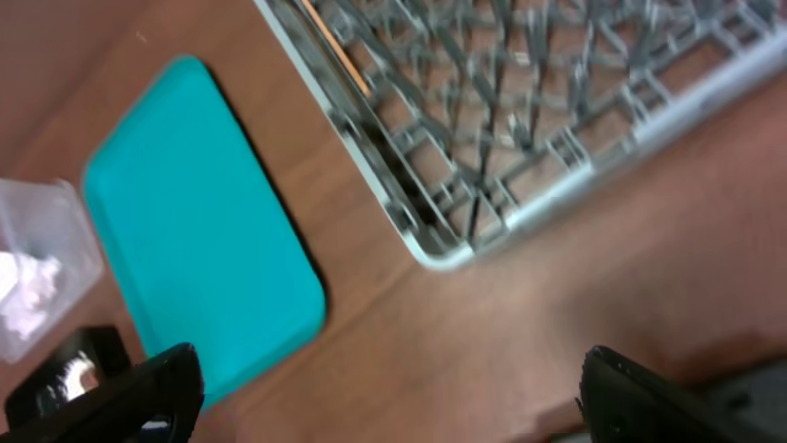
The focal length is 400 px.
How much should the hand move in the plane normal to the approach direction to point right at the grey dish rack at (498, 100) in inches? Reply in plain English.
In its own frame, the gripper should go toward the grey dish rack by 3.9 inches right and 0.7 inches up.
Along the approach direction, how far is the grey dish rack past the fingertips in inches? Reply in plain English.
In the pointing direction, the distance still to close between the jaws and the grey dish rack is 12.2 inches.
